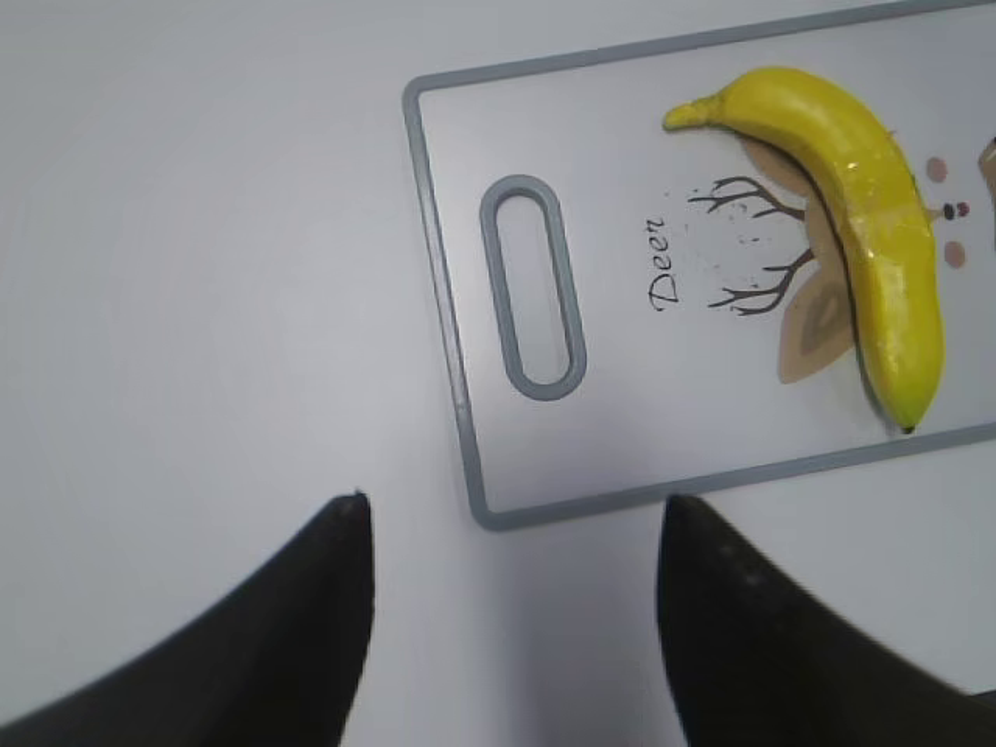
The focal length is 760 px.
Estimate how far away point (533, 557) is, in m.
0.38
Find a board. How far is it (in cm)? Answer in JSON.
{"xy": [623, 156], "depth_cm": 38.2}
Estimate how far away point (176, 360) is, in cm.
37.9
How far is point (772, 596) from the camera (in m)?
0.09
